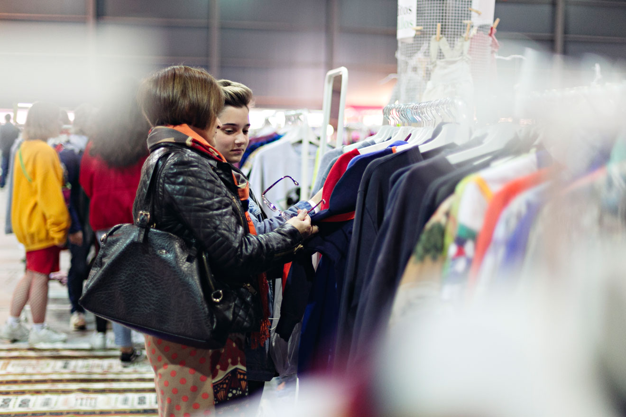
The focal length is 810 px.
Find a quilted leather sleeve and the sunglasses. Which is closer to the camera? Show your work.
Quilted leather sleeve: pixel (213, 217), depth ≈ 215.7 cm
Sunglasses: pixel (274, 206), depth ≈ 269.9 cm
Depths: 215.7 < 269.9
Closer: quilted leather sleeve
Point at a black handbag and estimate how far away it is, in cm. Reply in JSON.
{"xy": [165, 286], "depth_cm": 217.9}
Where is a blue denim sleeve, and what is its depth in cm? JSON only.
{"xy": [274, 219], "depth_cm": 253.3}
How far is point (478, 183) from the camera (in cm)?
167.8
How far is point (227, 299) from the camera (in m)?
2.22
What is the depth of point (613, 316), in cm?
164.9
